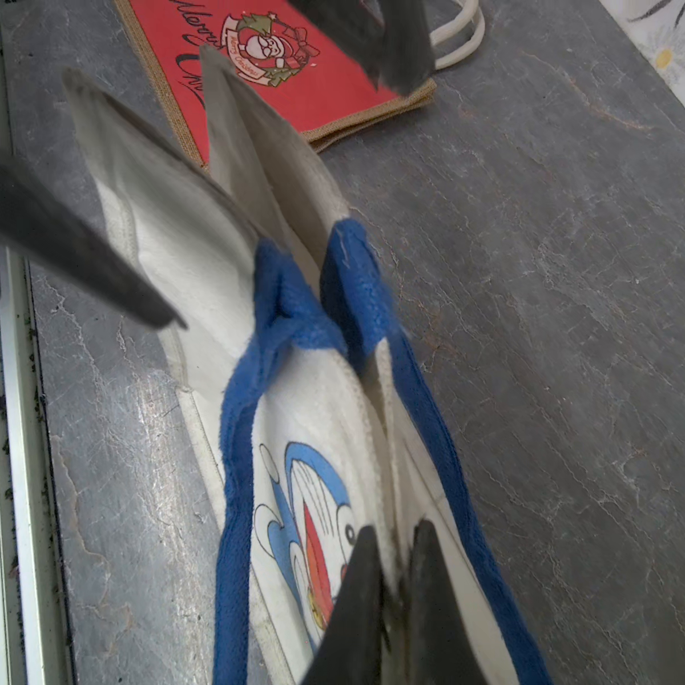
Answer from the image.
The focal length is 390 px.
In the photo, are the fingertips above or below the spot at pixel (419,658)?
above
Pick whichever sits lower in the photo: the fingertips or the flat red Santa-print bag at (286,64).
the fingertips
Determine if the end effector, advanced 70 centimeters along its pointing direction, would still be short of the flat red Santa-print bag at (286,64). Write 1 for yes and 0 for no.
0
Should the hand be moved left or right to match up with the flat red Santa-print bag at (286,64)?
left
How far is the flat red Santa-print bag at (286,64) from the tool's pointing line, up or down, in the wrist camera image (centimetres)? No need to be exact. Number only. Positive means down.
-14
